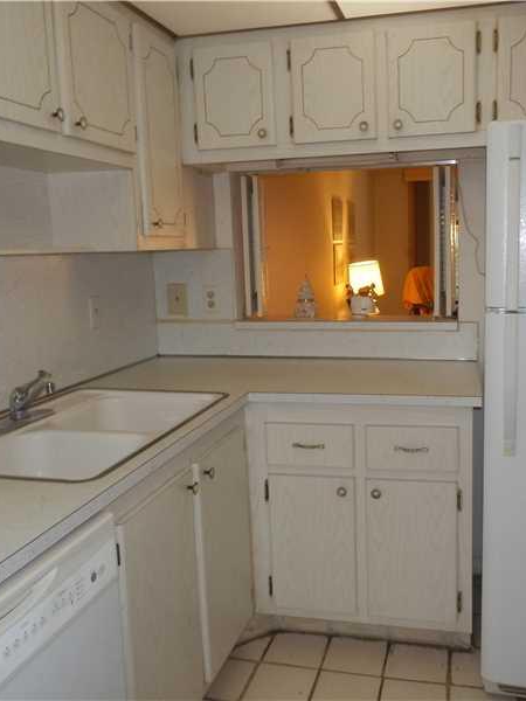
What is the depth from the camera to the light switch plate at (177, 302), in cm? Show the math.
Opposite edges: (176, 282), (177, 317)
Actual size parallel to the image plane ≈ 14.7 cm
Size in the image = √((177 − 176)² + (317 − 282)²) = 35 px
Focal length ≈ 650 px
Distance from the camera = focal length × actual size ÷ size in the image = 650 × 14.7 ÷ 35 = 273.0 cm
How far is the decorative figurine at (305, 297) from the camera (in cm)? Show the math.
Opposite edges: (306, 279), (306, 319)
Actual size parallel to the image plane ≈ 16.7 cm
Size in the image = 319 − 279 = 40 px
Distance from the camera = focal length × actual size ÷ size in the image = 650 × 16.7 ÷ 40 = 271.4 cm
